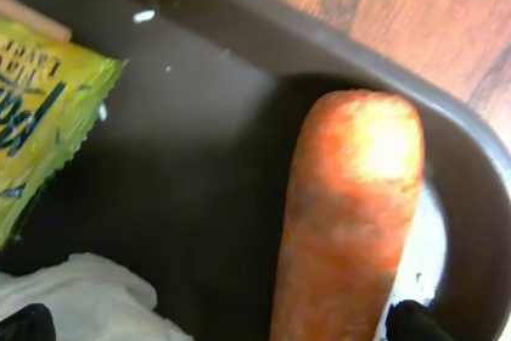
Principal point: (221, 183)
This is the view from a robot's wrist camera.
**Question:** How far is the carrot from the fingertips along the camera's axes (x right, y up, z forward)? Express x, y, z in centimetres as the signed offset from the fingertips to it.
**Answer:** (2.9, 3.5, -1.3)

